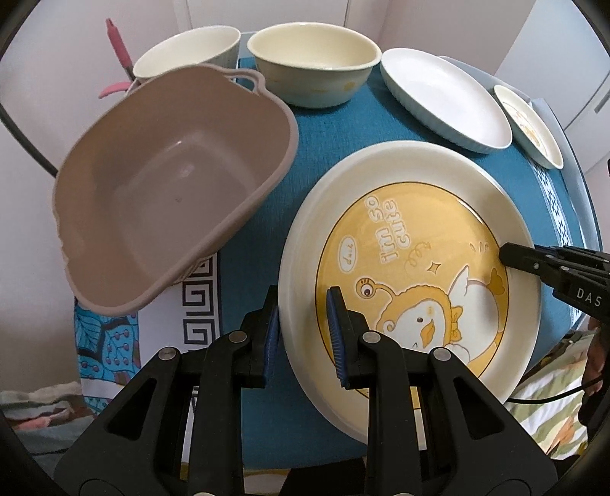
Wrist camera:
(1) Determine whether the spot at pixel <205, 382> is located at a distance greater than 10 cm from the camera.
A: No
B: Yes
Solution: A: No
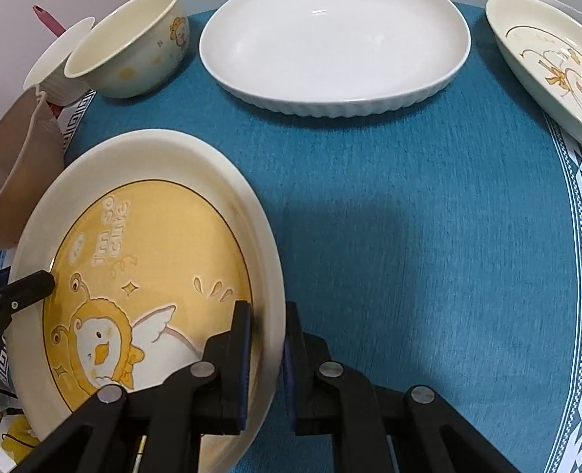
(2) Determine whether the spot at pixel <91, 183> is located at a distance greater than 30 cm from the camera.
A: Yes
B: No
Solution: B: No
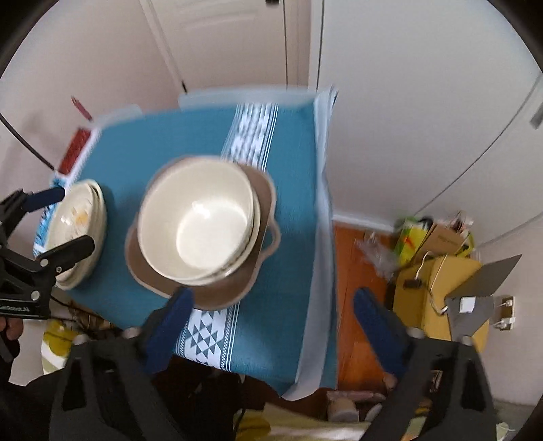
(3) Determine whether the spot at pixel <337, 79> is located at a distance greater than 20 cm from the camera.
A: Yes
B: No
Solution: A: Yes
